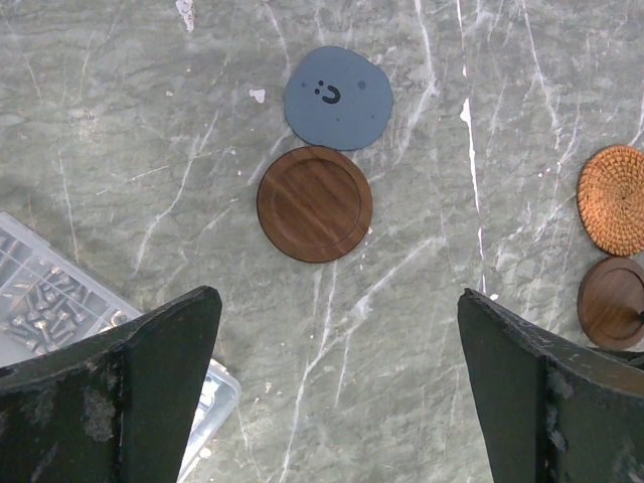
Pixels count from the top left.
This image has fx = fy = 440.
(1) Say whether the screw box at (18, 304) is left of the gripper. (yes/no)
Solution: yes
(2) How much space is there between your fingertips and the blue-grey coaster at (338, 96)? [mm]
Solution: about 240 millimetres
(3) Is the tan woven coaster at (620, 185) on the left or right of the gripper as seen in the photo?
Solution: right
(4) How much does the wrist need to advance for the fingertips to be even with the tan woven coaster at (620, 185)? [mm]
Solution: about 231 millimetres
